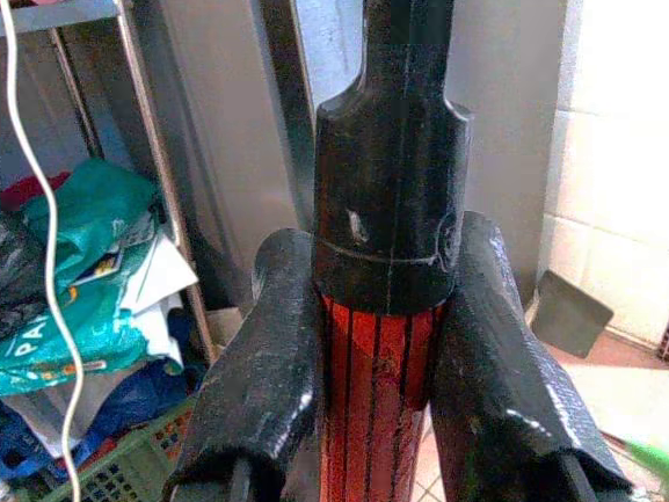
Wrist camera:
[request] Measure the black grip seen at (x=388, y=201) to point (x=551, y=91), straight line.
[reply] 93.1 cm
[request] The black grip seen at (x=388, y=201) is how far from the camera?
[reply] 6.2 cm
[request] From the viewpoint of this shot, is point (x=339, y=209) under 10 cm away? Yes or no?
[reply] Yes
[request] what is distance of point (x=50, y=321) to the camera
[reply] 58.7 cm
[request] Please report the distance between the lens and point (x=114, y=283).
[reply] 63.5 cm
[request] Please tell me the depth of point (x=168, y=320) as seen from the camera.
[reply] 65.3 cm
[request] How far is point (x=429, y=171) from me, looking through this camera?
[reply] 6.1 cm
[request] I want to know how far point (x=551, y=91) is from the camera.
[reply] 85.6 cm
